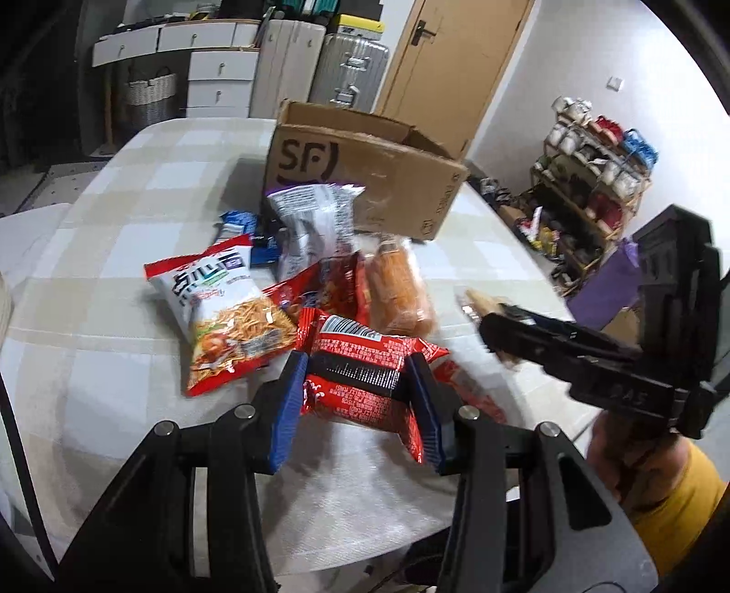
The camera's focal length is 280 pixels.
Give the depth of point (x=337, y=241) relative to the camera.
9.7 inches
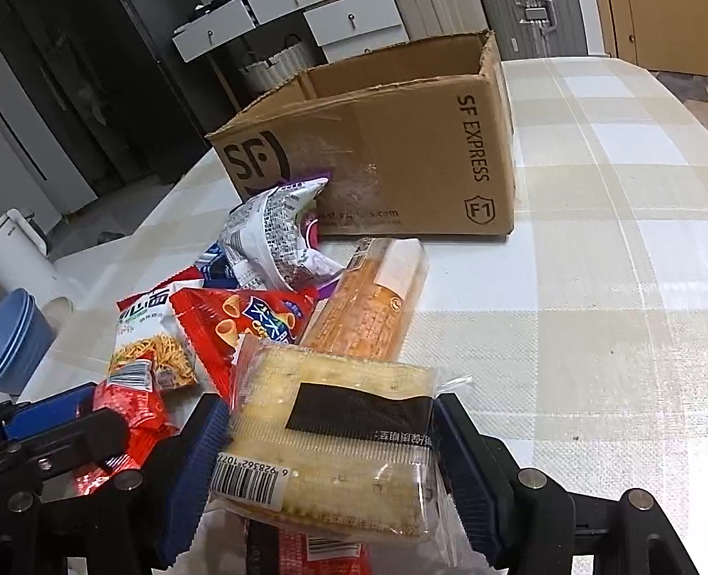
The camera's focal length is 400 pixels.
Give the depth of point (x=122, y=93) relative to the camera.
74.8 inches
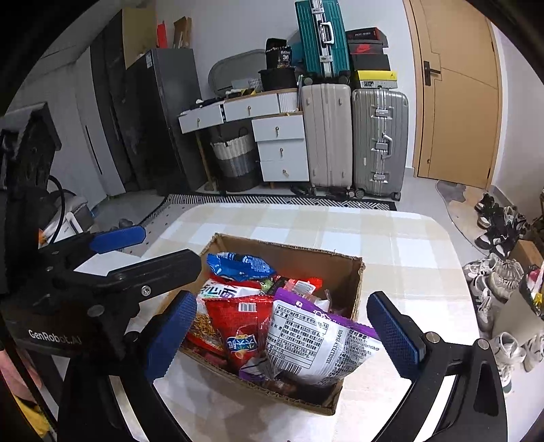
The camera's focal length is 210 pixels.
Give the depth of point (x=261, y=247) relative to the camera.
11.4 inches
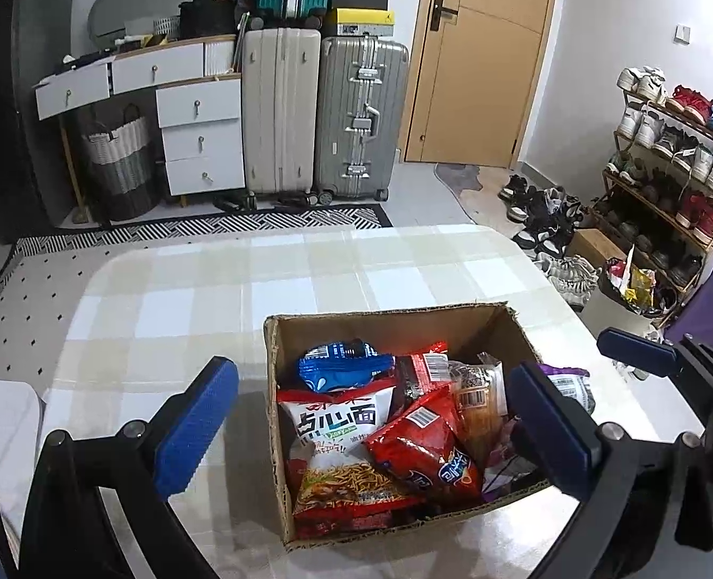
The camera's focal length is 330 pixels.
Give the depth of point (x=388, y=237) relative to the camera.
22.4 inches
